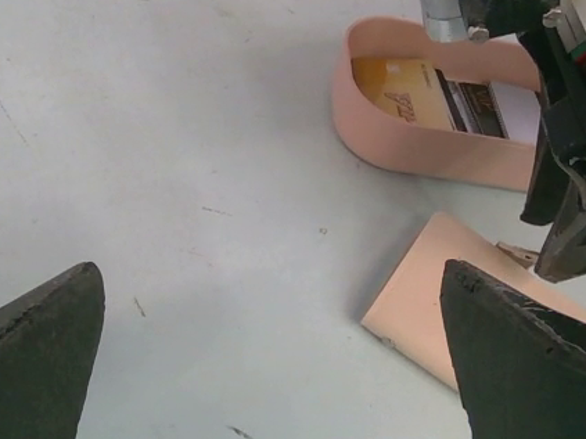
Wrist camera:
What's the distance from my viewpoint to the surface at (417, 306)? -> about 281 mm
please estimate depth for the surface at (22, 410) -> about 101 mm
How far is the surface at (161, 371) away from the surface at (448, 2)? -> about 182 mm
